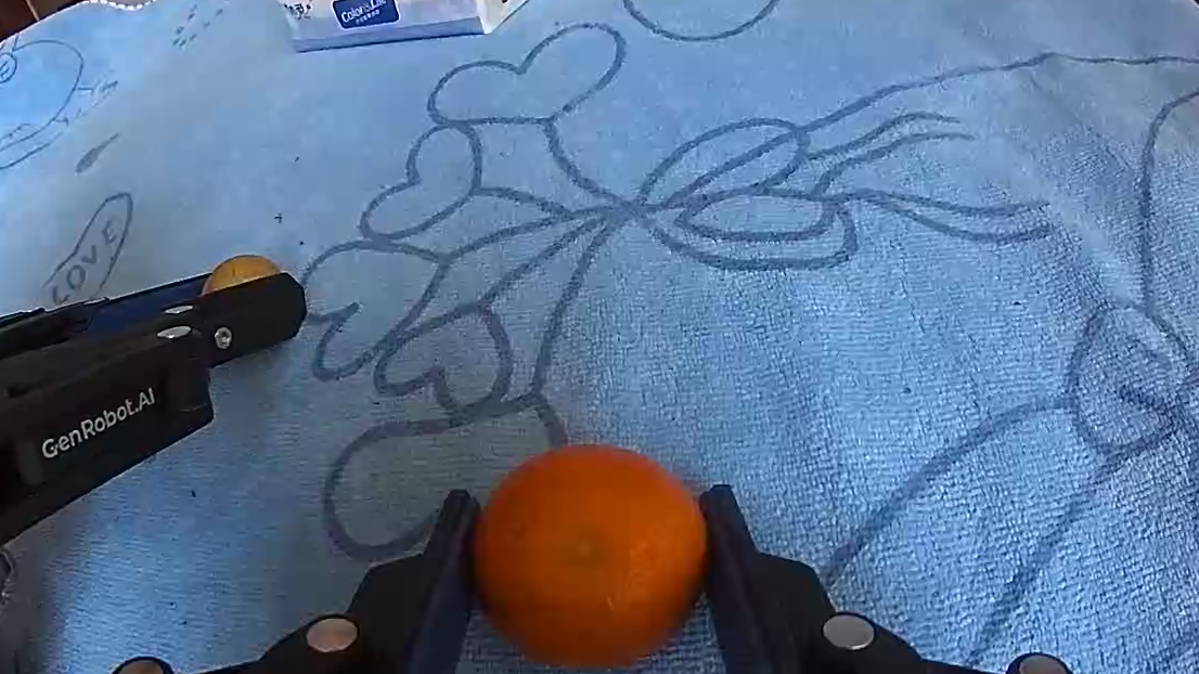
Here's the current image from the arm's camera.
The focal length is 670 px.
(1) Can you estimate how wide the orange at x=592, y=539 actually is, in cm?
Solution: roughly 3.6 centimeters
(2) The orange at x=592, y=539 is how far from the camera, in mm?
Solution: roughly 96 millimeters
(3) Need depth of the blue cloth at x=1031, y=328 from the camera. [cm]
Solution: roughly 13.2 centimeters
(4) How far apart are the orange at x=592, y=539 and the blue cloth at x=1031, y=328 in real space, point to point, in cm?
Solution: roughly 11.4 centimeters
